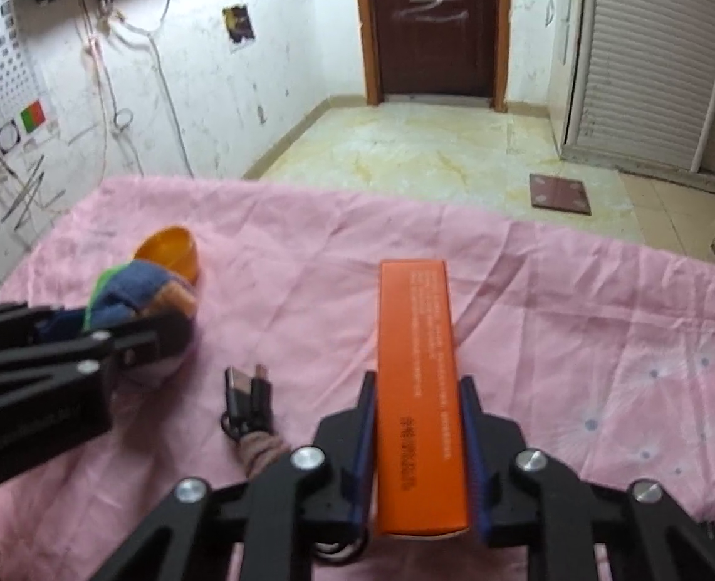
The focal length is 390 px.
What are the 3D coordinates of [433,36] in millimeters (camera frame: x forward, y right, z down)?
(1962, 407, -1565)

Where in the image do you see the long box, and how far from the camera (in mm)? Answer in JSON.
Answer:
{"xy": [422, 391], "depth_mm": 107}

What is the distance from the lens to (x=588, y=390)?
0.399ft

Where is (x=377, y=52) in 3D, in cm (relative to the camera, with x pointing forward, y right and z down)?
(211.2, 7.4, -149.9)

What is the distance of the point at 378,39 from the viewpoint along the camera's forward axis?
2.06 m

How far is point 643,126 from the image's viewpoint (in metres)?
1.33

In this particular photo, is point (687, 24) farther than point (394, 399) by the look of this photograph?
Yes

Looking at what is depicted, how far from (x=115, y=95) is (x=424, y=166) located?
4.409 feet

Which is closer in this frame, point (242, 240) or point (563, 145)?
point (242, 240)

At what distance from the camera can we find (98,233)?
264mm

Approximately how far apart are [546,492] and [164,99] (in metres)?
1.51

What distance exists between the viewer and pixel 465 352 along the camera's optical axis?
0.14 metres

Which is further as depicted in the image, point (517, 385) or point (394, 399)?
point (517, 385)

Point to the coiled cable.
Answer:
(247, 396)

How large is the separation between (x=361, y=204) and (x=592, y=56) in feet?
5.61

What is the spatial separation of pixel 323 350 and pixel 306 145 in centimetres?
209.1

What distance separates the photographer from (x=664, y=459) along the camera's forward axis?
9.5 centimetres

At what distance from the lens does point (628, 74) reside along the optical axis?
3.912 feet

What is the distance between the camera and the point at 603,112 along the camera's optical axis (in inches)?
54.43
